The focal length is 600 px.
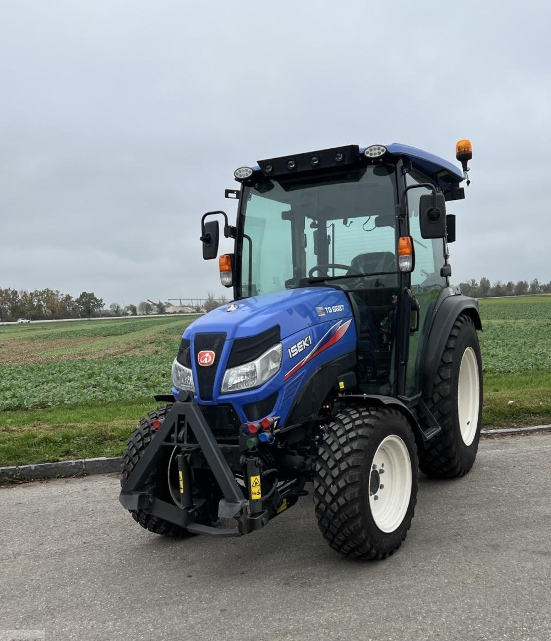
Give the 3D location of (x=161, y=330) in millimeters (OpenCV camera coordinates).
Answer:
(-8490, 736, 44650)

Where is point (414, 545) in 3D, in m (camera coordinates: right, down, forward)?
(0.94, 1.51, 4.02)

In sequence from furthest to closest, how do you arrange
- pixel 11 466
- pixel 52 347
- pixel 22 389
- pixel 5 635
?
1. pixel 52 347
2. pixel 22 389
3. pixel 11 466
4. pixel 5 635

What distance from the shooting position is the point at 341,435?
3734 millimetres

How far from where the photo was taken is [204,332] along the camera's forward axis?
157 inches

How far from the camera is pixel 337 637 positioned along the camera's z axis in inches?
115

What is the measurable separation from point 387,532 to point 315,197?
2.55 m

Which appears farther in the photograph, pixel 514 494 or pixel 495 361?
pixel 495 361

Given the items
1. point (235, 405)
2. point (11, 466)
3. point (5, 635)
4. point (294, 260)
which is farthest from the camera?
point (11, 466)

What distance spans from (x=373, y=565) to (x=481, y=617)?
822 mm

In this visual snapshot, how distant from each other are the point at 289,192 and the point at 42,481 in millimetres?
3891

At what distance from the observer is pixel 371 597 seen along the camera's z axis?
3.33 metres

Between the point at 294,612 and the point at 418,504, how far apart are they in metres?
1.92

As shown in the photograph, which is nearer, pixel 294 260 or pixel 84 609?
pixel 84 609

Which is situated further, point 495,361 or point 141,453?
point 495,361

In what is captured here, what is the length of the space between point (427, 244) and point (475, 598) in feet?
9.85

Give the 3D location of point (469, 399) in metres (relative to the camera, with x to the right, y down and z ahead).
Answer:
(1.96, 0.79, 6.04)

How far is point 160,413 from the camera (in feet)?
14.7

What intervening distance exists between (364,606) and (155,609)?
1.15m

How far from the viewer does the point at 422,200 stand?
4141mm

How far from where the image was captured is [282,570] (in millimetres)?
3744

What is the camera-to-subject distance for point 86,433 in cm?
726

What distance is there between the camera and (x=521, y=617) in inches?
119
